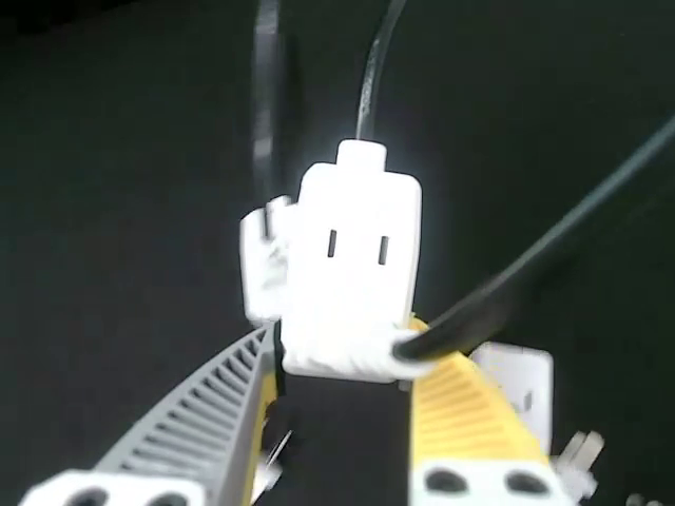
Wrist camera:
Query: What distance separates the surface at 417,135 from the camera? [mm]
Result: About 229 mm from the camera.
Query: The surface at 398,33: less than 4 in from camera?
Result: no
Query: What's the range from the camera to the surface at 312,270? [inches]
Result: The camera is 4.1 in from the surface at 312,270.
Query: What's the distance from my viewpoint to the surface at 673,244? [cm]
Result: 21.0 cm or so.
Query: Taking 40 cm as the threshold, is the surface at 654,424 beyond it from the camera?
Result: no
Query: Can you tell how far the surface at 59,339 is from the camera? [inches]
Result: I'd say 8.2 in.
